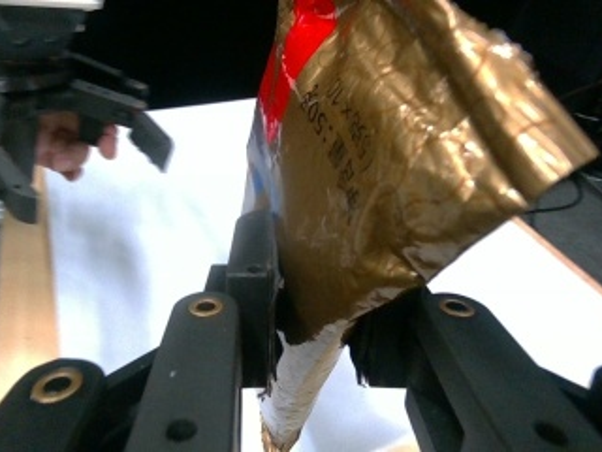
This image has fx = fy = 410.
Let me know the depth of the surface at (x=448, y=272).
~43.5 cm.

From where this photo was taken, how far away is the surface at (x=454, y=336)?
~6.8 cm.

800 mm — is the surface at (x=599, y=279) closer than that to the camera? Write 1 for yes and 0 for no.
0

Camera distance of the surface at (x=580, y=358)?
~37.9 cm.

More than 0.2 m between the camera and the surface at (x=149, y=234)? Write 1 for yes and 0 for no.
1

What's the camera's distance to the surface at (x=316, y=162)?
~7.3 cm.

